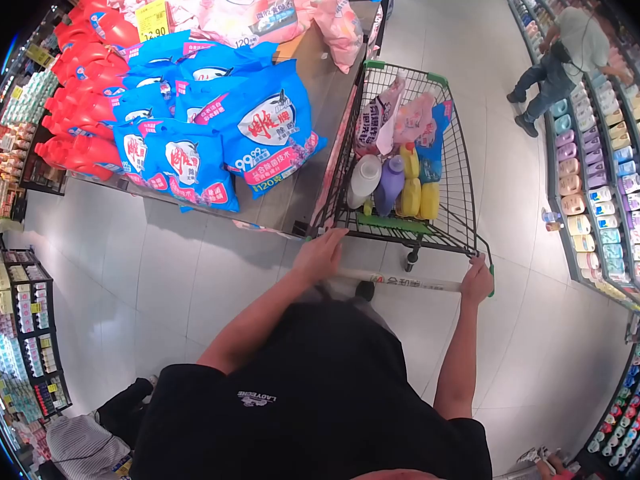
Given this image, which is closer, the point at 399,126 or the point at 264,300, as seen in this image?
the point at 264,300

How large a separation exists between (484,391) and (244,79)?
7.681ft

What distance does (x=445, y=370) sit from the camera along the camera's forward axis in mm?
431

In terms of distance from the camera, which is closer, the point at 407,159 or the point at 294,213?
the point at 294,213

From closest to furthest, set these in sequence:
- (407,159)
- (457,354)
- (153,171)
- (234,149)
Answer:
(457,354) → (234,149) → (153,171) → (407,159)

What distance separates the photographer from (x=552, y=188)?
48.56 inches

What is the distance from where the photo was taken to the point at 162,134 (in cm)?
48.6

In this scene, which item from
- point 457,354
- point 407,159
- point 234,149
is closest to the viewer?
point 457,354

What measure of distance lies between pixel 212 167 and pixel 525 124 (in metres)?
2.155

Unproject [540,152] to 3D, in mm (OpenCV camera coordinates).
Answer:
(1775, -754, 1289)

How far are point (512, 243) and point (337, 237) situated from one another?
1.518 meters

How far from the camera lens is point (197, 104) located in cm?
49.1

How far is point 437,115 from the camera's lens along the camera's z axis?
2.700ft

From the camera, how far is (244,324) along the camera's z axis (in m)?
0.399

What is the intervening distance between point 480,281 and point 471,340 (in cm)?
14.9

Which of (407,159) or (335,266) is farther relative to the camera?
(407,159)

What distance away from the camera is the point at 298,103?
0.528 metres

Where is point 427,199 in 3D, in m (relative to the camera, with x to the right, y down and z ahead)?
(0.405, -0.159, 0.862)

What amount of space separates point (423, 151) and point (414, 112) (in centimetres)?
17.0

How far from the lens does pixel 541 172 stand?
1313 millimetres

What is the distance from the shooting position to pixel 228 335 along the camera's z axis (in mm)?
377

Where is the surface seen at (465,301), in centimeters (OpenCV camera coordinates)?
(35.6, 14.6, 51.2)

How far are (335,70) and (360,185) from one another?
0.416 meters
